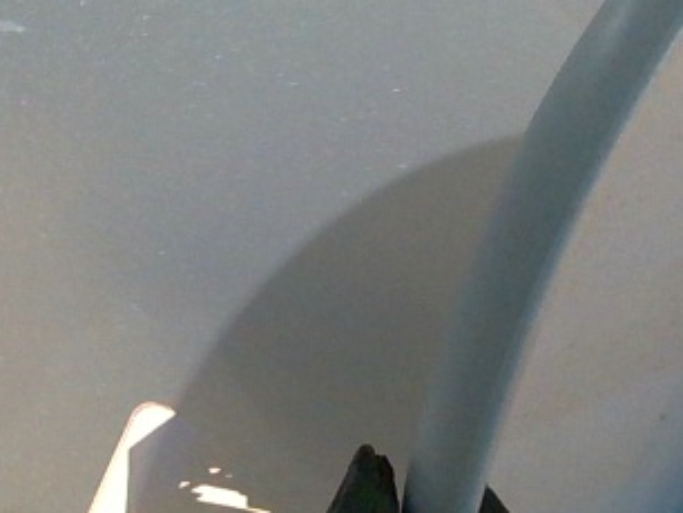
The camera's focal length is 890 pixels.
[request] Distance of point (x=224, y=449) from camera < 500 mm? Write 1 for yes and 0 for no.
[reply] 1
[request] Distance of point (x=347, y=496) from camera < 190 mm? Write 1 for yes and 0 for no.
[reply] 1
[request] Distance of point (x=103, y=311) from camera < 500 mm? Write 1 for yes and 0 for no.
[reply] 1
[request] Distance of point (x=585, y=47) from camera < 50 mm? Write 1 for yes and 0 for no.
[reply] 0
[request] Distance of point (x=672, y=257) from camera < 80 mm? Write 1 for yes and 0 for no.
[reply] 0
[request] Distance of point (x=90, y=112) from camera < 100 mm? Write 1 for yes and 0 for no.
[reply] 0
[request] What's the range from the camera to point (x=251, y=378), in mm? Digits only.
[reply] 239
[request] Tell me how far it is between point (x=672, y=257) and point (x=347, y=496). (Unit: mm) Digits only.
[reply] 63
